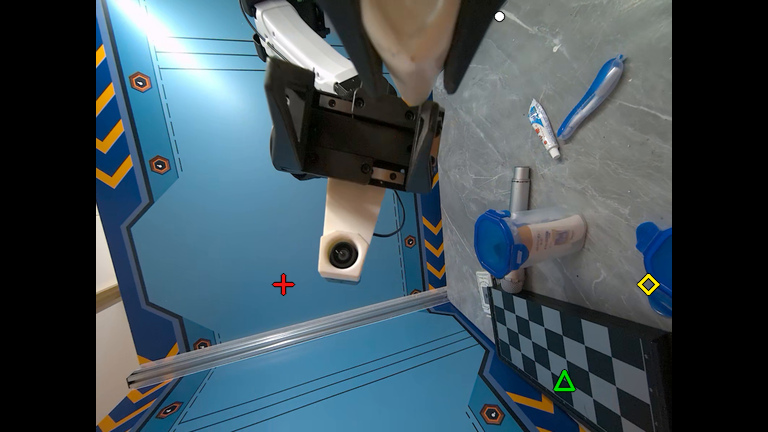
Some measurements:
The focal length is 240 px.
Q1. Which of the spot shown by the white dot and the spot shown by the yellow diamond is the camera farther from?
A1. the spot shown by the white dot

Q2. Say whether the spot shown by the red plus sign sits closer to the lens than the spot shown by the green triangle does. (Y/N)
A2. N

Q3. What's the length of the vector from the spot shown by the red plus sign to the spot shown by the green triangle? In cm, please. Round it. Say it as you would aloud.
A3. seventy-six centimetres

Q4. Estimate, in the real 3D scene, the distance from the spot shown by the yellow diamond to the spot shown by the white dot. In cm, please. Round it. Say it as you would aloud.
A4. forty-nine centimetres

